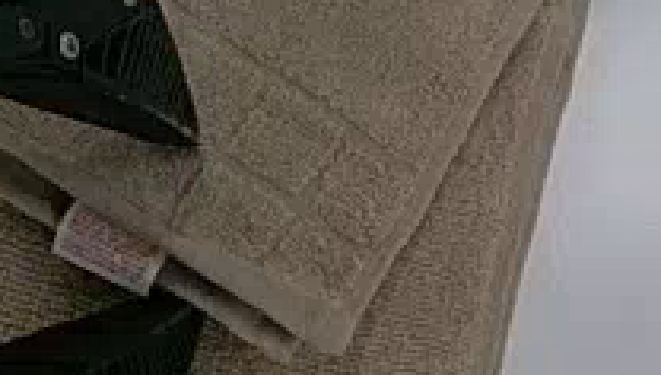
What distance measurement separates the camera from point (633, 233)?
253 millimetres

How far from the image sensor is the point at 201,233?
195mm

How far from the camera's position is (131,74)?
0.556 feet

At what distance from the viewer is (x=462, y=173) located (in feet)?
0.751

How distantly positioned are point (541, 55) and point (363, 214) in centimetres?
9.9

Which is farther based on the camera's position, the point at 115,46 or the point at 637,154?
the point at 637,154

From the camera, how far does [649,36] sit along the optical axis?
28.3 centimetres

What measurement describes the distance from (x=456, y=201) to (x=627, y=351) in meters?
0.088

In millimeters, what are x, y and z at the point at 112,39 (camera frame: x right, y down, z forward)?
(-47, -33, 165)

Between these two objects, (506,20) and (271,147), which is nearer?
(271,147)

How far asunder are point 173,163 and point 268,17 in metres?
0.055

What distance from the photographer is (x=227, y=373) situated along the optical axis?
196 millimetres

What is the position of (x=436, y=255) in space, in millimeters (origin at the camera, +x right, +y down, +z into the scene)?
(35, 22, 219)

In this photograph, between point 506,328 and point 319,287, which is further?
point 506,328

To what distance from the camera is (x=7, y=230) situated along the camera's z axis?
0.203m

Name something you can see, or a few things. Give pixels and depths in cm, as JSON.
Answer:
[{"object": "white label", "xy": [109, 249], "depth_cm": 19.2}]

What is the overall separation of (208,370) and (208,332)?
10mm

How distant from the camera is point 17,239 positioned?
203 mm
